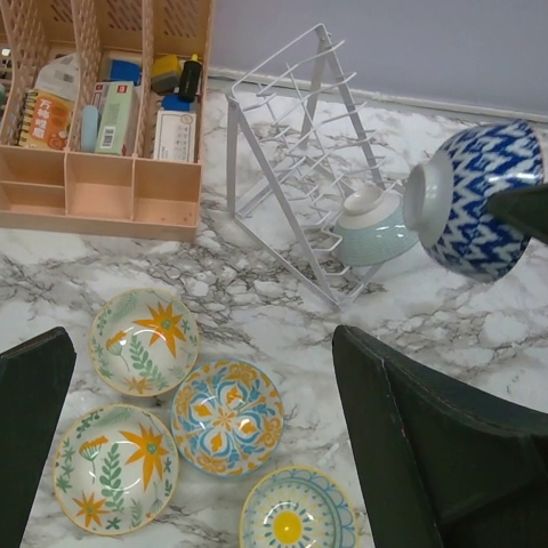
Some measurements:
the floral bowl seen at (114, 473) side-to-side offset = 0.110m to the left
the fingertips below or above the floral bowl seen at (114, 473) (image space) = above
